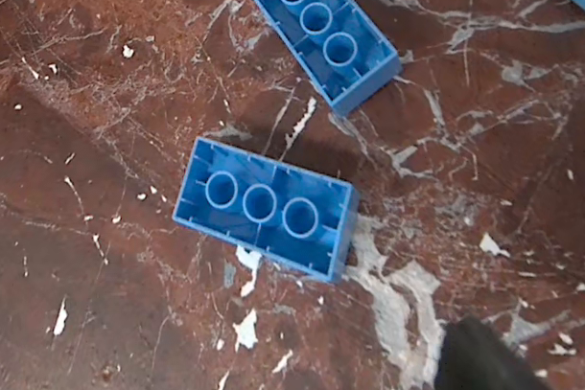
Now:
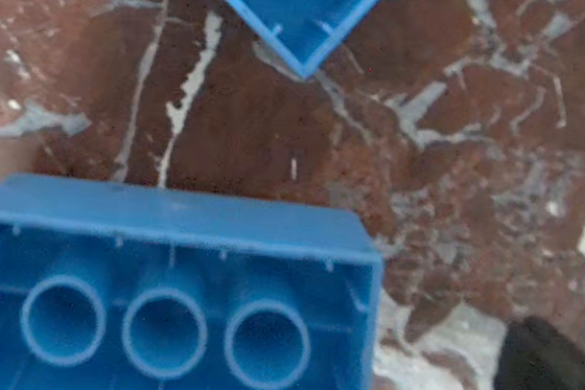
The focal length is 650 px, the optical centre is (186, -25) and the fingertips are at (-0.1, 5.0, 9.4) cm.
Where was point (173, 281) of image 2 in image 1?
[265, 182]
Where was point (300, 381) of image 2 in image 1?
[312, 237]
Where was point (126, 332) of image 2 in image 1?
[244, 199]
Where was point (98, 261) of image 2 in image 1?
[240, 174]
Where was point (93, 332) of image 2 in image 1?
[232, 197]
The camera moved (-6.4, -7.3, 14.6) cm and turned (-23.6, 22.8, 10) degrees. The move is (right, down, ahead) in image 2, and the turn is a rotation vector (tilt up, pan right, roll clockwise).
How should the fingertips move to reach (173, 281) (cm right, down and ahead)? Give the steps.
Same point in image 1: (265, 182)
Lens distortion: small
With the camera's turn undone = (265, 182) rotated by (23.6, -22.8, -10) degrees = (12, -86)
Shift in y = -86 - 281 = -367 px
Pixels from centre = -86 - (-25) = -61 px
Depth = (focal length * move down - pixels from centre * move ahead) / shift = (650 * (-7.3) - (-61) * 14.6) / (-367) = (-4745 - (-890.6)) / (-367) = -3854.4 / (-367) = 10.5 cm
Right of the camera ~ -0.2 cm
Down from the camera ~ 4.6 cm
From the fingertips = (right, down, depth) - fingertips = (-0.2, 4.6, 10.5) - (-0.1, 5.0, 9.4) = (-0.1, -0.4, 1.1) cm
Would the fingertips close on that exact spot? maybe
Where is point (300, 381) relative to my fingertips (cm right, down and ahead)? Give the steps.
Same point in image 1: (312, 237)
Lens distortion: small
With the camera's turn undone = (312, 237) rotated by (23.6, -22.8, -10) degrees = (66, -48)
Shift in y = -48 - 381 = -429 px
Pixels from centre = -48 - (-25) = -23 px
Depth = (focal length * move down - pixels from centre * move ahead) / shift = (650 * (-7.3) - (-23) * 14.6) / (-429) = (-4745 - (-335.8)) / (-429) = -4409.2 / (-429) = 10.3 cm
Right of the camera ~ 1.8 cm
Down from the camera ~ 6.0 cm
From the fingertips = (right, down, depth) - fingertips = (1.8, 6.0, 10.3) - (-0.1, 5.0, 9.4) = (1.9, 1.0, 0.9) cm
Would the fingertips close on that exact spot? maybe
